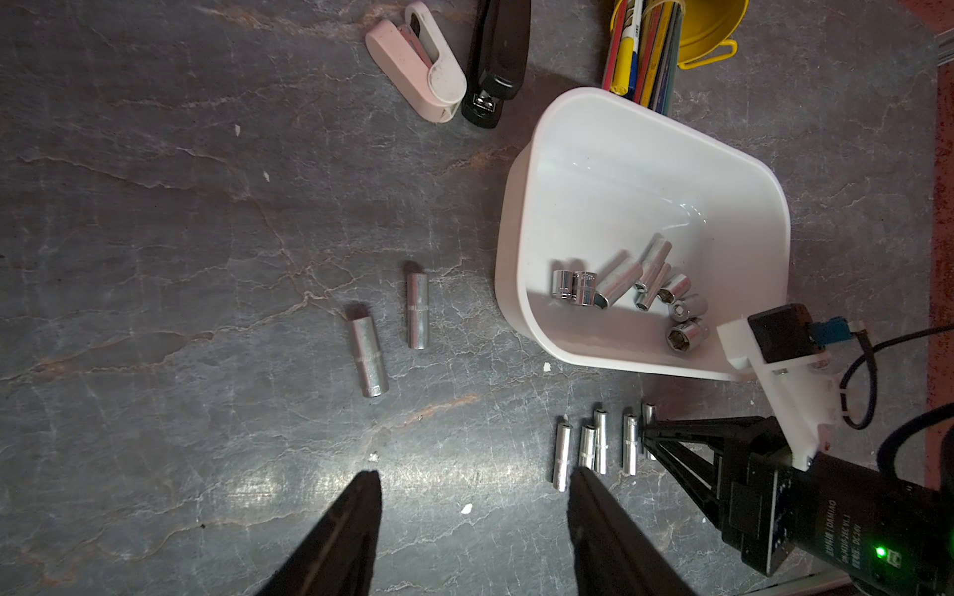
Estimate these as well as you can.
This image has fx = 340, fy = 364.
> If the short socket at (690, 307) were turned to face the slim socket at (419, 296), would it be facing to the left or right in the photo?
left
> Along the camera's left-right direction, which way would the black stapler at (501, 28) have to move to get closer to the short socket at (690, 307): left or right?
right
